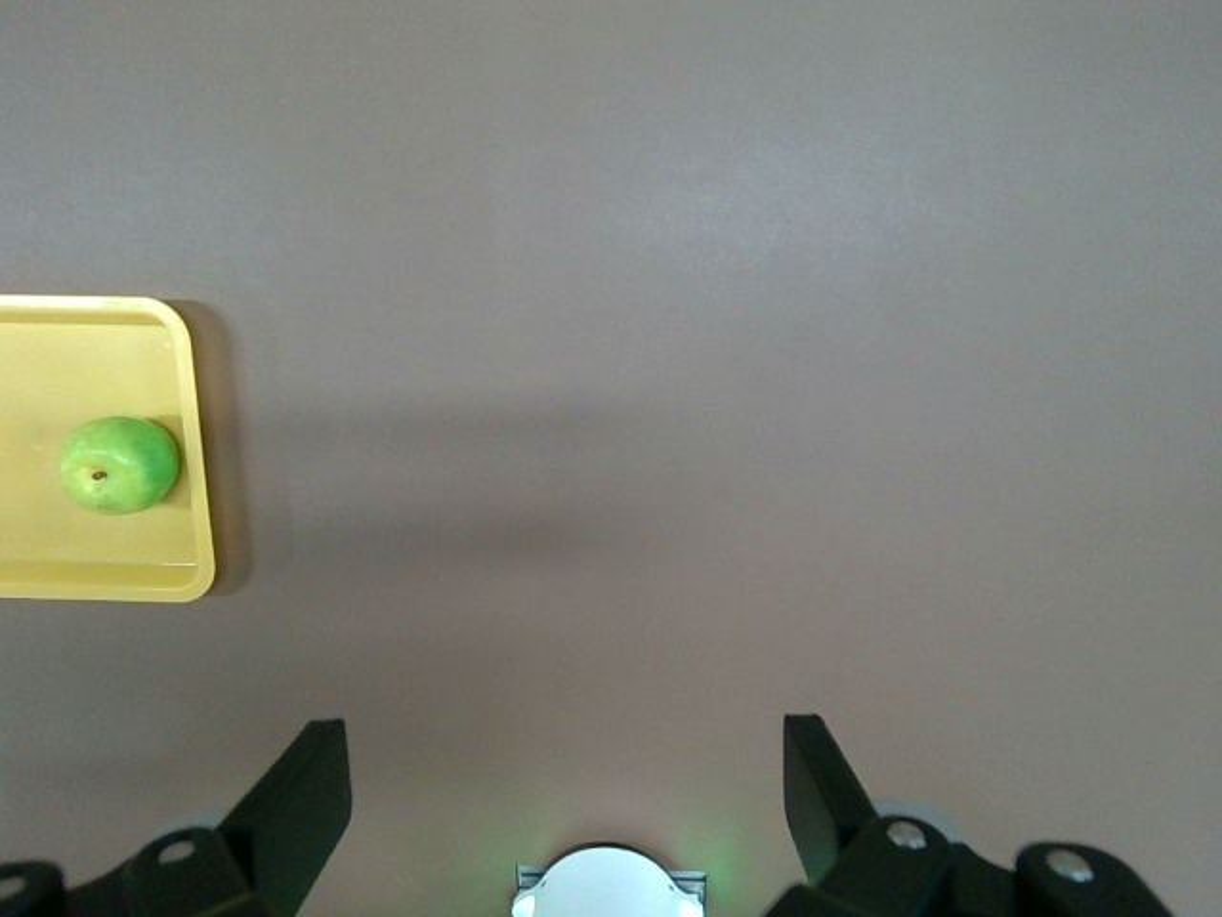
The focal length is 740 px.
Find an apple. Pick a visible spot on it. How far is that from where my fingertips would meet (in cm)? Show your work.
Where the fingertips would meet: at (567, 730), depth ≈ 16.4 cm
Apple: at (121, 465), depth ≈ 58.1 cm
Ahead = object depth − fingertip depth = 58.1 − 16.4 = 41.7 cm
Right of the fingertips ≈ -38.1 cm
Down from the fingertips ≈ -5.7 cm
Total distance = √(ahead² + right² + down²) = √(41.7² + (-38.1)² + (-5.7)²) = 56.8 cm
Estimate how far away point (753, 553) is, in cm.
64.4
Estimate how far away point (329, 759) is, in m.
0.138
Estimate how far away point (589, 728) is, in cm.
69.1
